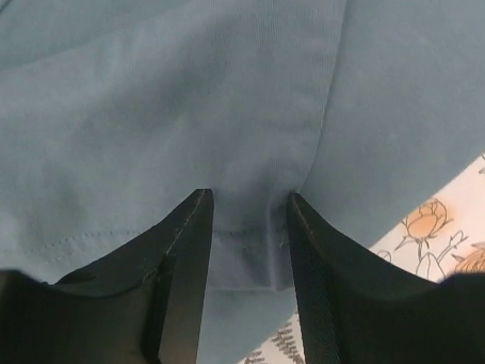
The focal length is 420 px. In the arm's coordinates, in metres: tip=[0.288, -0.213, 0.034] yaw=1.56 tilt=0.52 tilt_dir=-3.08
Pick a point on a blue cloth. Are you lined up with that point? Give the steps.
Blue cloth: pixel (132, 49)
Where the gripper would land: (248, 189)
Gap right in the picture ≈ -0.040 m
Gap up in the picture ≈ 0.052 m
Picture right, in the arm's axes = (cos(yaw), sin(yaw)) = (cos(1.56), sin(1.56)) = (0.011, 1.000)
Picture up, in the arm's axes = (-sin(yaw), cos(yaw)) = (-1.000, 0.011)
Move = gap right * picture right + gap up * picture up = -0.040 * (0.011, 1.000) + 0.052 * (-1.000, 0.011) = (-0.052, -0.039) m
New position = tip + move = (0.288, -0.213) + (-0.052, -0.039) = (0.236, -0.252) m
Length of the move = sqrt((-0.052)^2 + (-0.039)^2) = 0.065 m
Lined up (within 0.02 m)? 0.065 >= 0.02, so no
